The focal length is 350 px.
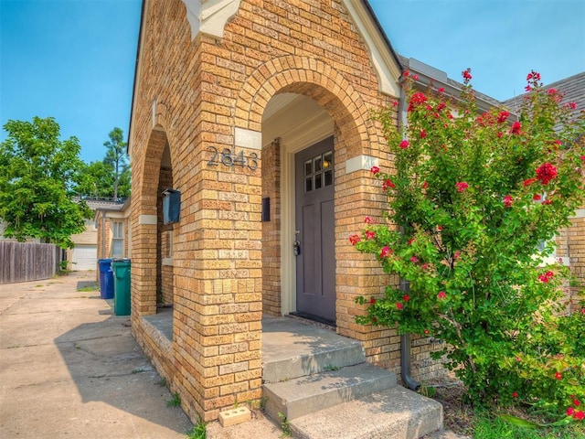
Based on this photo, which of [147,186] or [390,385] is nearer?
[390,385]

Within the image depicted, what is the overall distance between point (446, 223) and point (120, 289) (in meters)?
7.23

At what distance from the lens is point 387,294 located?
11.0ft

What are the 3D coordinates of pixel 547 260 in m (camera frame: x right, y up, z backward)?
(4.85, -0.77, -6.57)

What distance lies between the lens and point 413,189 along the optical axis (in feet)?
10.6

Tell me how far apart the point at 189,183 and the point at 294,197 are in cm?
243

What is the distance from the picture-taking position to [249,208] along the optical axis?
3.01 metres

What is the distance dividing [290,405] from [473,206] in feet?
7.15

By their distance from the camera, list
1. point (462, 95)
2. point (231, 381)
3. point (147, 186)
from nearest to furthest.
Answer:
point (231, 381) < point (462, 95) < point (147, 186)

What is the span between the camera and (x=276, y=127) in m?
5.41

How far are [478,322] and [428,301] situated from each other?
22.8 inches

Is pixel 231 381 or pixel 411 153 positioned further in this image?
pixel 411 153

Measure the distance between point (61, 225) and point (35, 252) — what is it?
111 inches

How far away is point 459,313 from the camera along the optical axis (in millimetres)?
3078

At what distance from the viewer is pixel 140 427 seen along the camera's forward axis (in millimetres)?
2889

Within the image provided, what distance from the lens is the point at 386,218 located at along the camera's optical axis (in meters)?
3.72

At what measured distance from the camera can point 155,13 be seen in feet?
15.4

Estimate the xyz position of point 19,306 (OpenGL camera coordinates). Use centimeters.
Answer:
(-713, -228, -902)

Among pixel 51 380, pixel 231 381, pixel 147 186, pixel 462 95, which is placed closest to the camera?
pixel 231 381

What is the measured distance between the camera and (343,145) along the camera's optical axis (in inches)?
153

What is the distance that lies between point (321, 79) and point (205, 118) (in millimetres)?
1324

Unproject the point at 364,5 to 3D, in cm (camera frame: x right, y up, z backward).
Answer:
(79, 235, -380)

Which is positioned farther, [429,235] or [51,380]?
[51,380]
